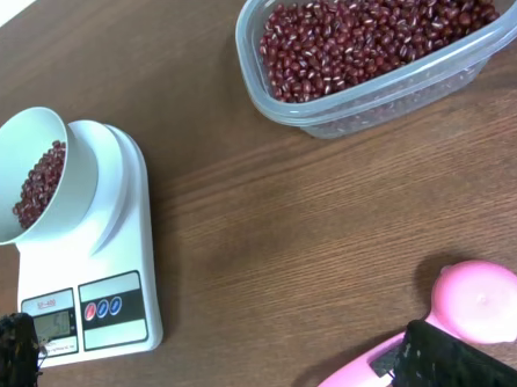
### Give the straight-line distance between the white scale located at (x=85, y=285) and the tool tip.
26.3 centimeters away.

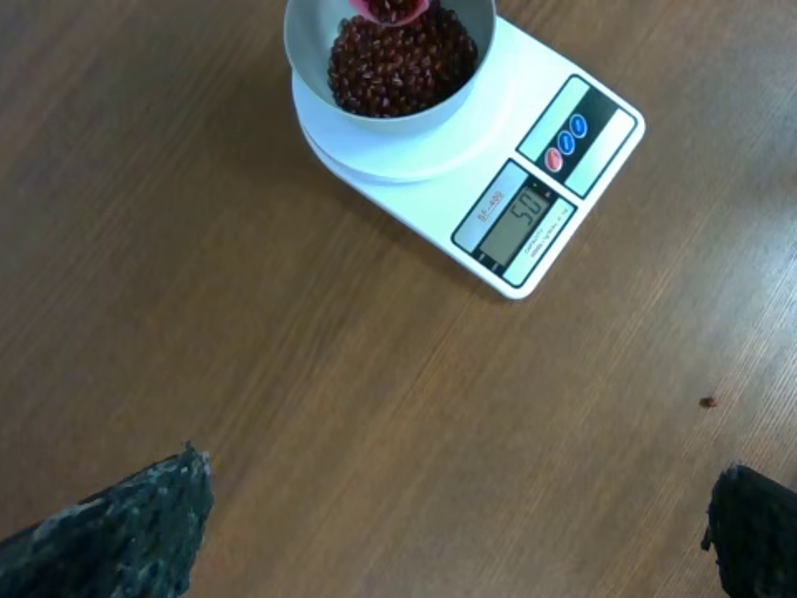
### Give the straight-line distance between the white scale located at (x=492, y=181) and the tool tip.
27.8 centimeters away.

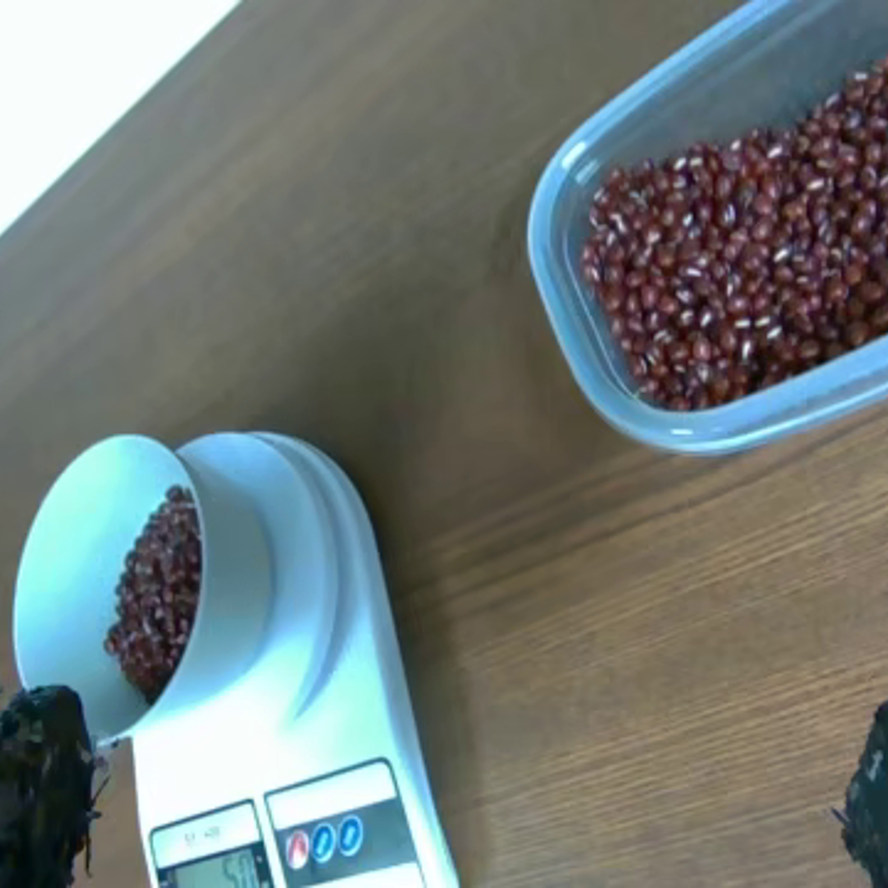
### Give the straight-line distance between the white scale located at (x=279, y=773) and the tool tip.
26.6 centimeters away.

